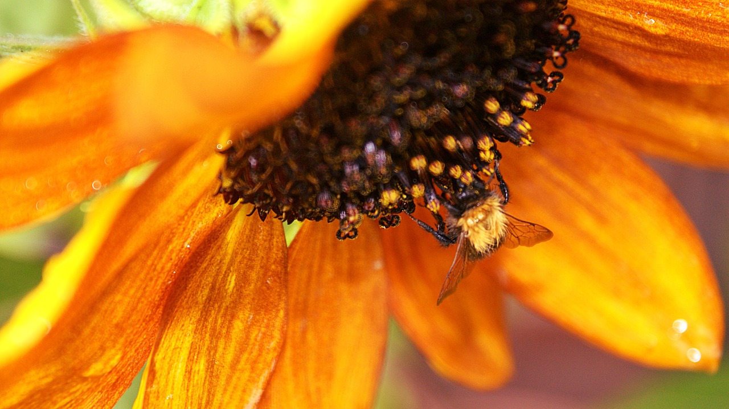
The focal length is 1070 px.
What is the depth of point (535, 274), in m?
0.135
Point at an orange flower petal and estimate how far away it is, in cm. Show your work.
Position in the image: (611, 250)
Edges: (531, 148), (703, 369)
Size in pixels = √((703 - 531)² + (369 - 148)²) = 280 px
Actual size ≈ 3.5 cm
Distance = focal length × actual size / size in pixels = 1070 × 3.5 / 280 = 13.4 cm
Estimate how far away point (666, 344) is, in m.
0.133
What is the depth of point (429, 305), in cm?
13.8
